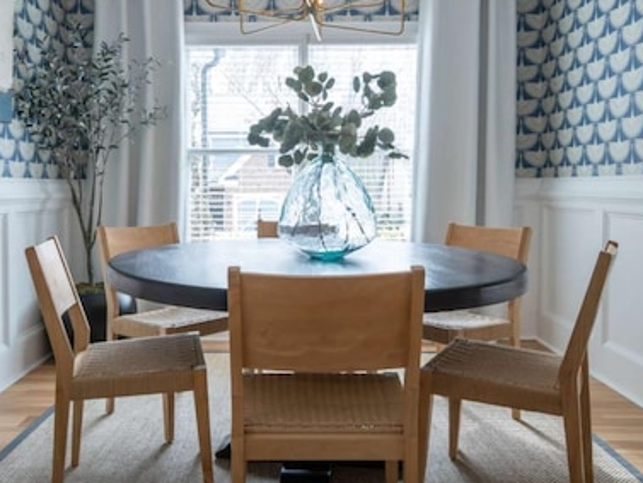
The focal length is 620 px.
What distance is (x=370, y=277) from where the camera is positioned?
1.33 metres

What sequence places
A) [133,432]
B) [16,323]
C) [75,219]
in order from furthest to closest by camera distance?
[75,219] → [16,323] → [133,432]

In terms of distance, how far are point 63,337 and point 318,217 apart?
0.83m

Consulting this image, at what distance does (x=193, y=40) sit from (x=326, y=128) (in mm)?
2285

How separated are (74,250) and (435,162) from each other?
7.60 ft

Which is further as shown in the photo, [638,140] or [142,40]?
[142,40]

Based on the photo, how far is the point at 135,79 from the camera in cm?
371

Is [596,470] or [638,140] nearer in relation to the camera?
[596,470]

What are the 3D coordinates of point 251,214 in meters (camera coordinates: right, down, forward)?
(-0.46, -0.18, 4.00)

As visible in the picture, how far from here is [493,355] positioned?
1.97 metres

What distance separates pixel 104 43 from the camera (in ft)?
11.5

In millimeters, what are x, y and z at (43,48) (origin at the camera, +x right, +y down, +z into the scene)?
(-1591, -1103, 3398)

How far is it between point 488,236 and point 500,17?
1.79 m

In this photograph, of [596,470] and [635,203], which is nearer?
[596,470]

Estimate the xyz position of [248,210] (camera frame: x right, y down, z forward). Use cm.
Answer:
(-48, -20, 400)

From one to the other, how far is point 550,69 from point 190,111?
226 cm

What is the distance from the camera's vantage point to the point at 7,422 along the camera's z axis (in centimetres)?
258

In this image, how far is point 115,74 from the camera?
3.48 meters

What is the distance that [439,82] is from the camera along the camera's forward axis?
3.80 m

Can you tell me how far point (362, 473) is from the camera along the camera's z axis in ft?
7.20

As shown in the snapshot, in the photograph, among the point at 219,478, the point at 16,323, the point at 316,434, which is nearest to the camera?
the point at 316,434

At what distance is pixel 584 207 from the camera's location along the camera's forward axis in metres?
3.38

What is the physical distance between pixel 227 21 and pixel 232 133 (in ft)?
2.34
